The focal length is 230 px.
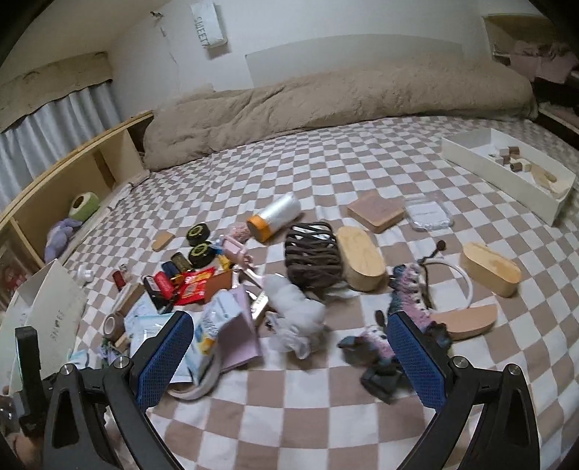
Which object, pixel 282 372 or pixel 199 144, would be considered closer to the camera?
pixel 282 372

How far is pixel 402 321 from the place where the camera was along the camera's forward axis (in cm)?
9.1

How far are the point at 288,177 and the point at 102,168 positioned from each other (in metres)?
1.09

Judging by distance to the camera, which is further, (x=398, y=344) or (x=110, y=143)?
(x=110, y=143)

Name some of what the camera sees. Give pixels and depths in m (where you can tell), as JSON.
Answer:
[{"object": "white fluffy cloth", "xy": [297, 311], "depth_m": 0.184}, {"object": "oval wooden box", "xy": [363, 259], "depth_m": 0.238}, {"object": "white rectangular tray", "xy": [475, 155], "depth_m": 0.325}, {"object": "brown wire basket", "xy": [313, 256]}]

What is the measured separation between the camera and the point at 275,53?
2.825ft

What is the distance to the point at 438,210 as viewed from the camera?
302 mm

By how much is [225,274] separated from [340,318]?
0.521ft

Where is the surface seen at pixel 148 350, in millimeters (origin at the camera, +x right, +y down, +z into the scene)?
(-56, 44, 69)

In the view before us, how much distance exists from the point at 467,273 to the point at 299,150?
537mm

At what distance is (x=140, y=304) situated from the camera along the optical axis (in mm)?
281

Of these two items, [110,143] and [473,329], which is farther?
[110,143]

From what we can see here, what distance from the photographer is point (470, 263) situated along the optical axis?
0.20m

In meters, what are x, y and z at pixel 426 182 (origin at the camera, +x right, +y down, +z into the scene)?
(0.259, -0.103, 0.371)

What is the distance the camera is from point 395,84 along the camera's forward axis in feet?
2.10

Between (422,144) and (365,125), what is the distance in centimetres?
26.5

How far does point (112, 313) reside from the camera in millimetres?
264

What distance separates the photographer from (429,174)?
0.39 m
